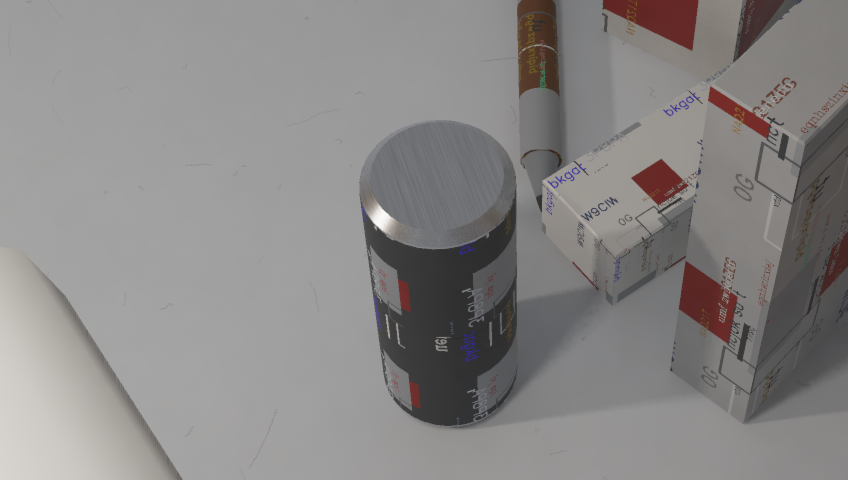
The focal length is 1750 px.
For the surface at x=473, y=434 and the can at x=443, y=269, whose distance to the camera is larger? Answer: surface at x=473, y=434
Depth to the surface at x=362, y=160, please. In millimetres, please. Just the number. Answer: 759
depth of the surface at x=652, y=230
In millimetres, please. Just the number. Answer: 687
